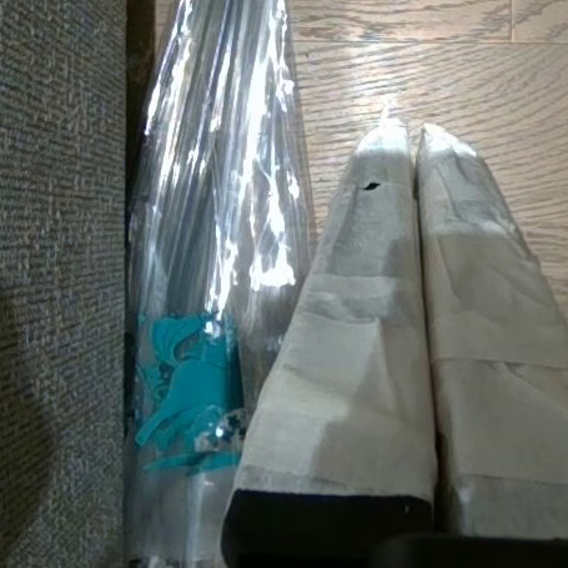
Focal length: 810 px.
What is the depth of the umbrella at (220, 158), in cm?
55.5
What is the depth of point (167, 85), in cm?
55.9
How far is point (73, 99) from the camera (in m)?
0.380
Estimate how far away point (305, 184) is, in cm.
57.8
